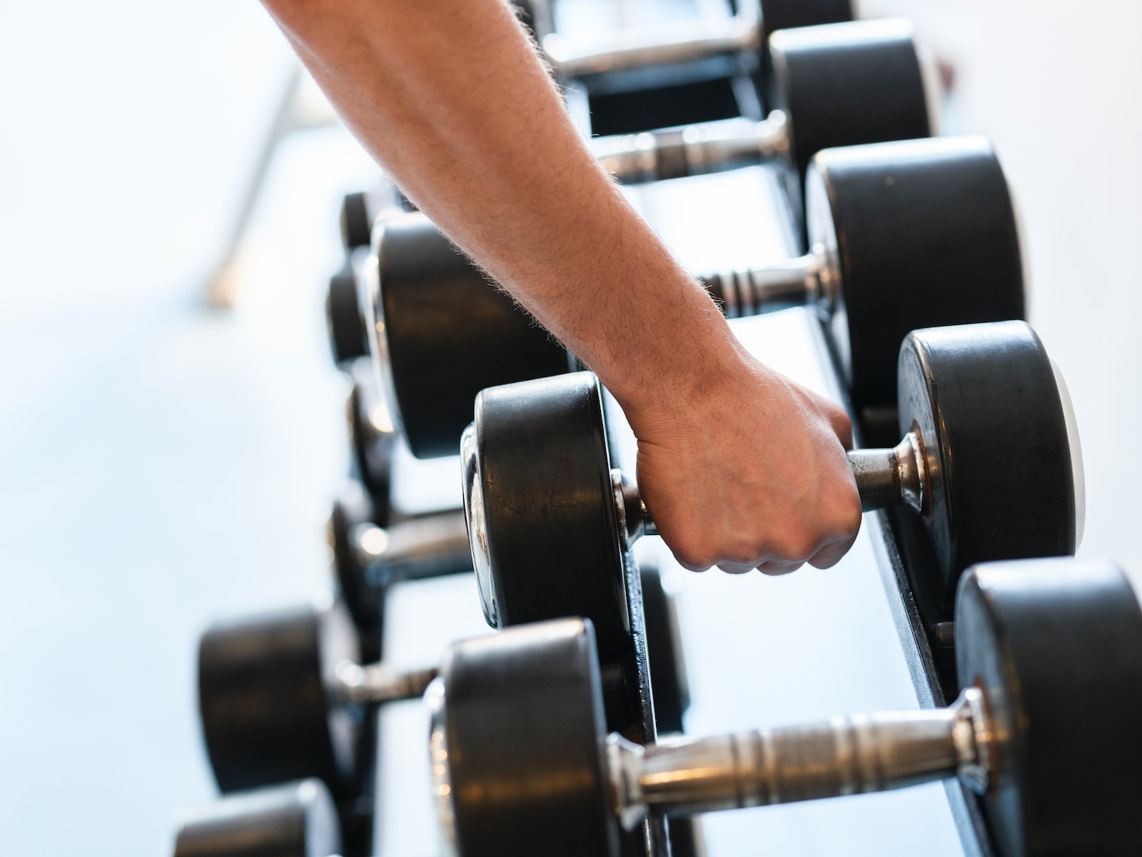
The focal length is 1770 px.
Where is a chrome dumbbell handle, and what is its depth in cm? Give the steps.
Position in the image: (803, 760)
Edges: (611, 784), (991, 736)
Size in pixels = sqrt((991 - 611)^2 + (784 - 736)^2) = 383 px
True size: about 15.9 cm
Depth = focal length * true size / size in pixels = 1770 * 15.9 / 383 = 73.5 cm
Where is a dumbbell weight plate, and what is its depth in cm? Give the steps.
Position in the image: (547, 508)
Edges: (524, 382), (604, 660)
Size in pixels = sqrt((604 - 524)^2 + (660 - 382)^2) = 289 px
True size: about 13.4 cm
Depth = focal length * true size / size in pixels = 1770 * 13.4 / 289 = 82.1 cm
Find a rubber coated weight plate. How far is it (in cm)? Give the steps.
Position in the image: (988, 445)
Edges: (968, 326), (1011, 557)
Size in pixels = sqrt((1011 - 968)^2 + (557 - 326)^2) = 235 px
True size: about 11.0 cm
Depth = focal length * true size / size in pixels = 1770 * 11.0 / 235 = 82.9 cm
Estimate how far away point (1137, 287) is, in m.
1.13
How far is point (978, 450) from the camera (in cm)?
82.4
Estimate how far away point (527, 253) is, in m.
0.85
